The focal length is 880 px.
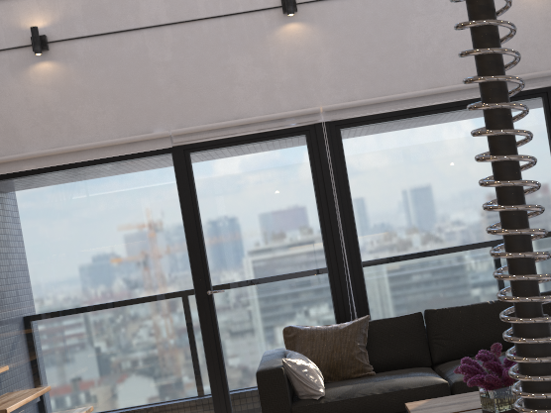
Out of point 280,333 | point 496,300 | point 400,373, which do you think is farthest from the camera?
point 280,333

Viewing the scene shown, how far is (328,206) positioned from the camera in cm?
609

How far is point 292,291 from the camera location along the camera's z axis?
6.13 m

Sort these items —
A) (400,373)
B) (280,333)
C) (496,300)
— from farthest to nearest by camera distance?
(280,333) > (496,300) > (400,373)

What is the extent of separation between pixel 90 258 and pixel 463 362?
3.24 meters

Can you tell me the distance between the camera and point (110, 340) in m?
6.14

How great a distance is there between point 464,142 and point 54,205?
2.89 meters

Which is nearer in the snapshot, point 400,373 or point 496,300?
point 400,373

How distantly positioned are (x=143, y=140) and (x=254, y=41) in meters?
1.02

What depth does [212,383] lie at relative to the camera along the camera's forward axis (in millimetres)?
6080

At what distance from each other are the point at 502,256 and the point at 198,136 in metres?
5.82

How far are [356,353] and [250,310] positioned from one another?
1.06m

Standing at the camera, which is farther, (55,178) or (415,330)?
(55,178)

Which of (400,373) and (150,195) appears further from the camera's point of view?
(150,195)

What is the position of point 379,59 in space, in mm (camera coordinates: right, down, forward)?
(716, -1007, 6099)

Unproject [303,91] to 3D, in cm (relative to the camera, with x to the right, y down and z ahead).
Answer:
(20, -79, 611)

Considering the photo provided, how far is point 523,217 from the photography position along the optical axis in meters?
0.35

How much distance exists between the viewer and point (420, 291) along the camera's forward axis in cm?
609

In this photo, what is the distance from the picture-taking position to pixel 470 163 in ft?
20.1

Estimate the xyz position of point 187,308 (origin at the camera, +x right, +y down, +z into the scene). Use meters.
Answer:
(-0.61, 0.71, 6.13)

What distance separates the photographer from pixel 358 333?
5411 mm

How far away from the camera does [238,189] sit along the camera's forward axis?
6.18 metres

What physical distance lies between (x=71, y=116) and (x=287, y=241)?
1705mm
